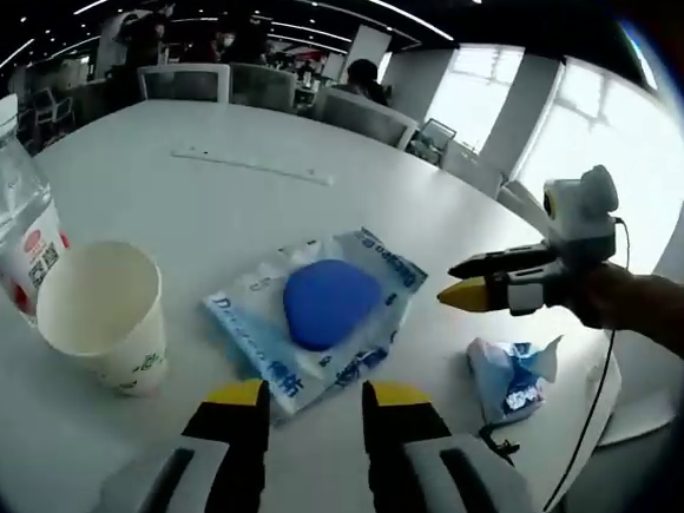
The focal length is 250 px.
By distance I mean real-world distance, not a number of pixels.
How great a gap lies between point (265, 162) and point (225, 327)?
1.077 ft

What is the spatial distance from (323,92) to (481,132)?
286.1 centimetres

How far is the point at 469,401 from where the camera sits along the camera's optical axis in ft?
0.603

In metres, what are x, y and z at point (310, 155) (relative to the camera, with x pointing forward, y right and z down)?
(0.481, -0.062, -0.208)

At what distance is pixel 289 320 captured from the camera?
0.186 m

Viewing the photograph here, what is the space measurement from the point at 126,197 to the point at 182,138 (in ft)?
0.809

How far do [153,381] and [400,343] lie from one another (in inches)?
8.01

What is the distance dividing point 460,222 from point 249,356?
454 millimetres

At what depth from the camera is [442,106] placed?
11.631 ft

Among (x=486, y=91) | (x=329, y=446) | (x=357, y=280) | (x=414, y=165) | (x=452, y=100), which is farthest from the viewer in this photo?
(x=452, y=100)

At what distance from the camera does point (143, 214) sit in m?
0.231

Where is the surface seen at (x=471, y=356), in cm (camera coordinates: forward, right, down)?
(21.8, 13.4, 10.1)

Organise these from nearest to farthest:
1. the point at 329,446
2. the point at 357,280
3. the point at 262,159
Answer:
the point at 329,446
the point at 357,280
the point at 262,159

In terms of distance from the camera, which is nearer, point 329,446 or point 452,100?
point 329,446

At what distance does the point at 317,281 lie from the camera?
0.220 meters

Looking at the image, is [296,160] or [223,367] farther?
[296,160]

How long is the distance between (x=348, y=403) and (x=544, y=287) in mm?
180

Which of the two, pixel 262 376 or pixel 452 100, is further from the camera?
pixel 452 100

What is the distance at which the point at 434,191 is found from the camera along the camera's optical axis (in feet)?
1.805

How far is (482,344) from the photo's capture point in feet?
0.718

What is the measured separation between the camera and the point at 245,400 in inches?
3.11

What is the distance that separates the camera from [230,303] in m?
0.176

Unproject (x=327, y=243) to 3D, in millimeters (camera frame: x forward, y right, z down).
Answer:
(271, -16, -14)
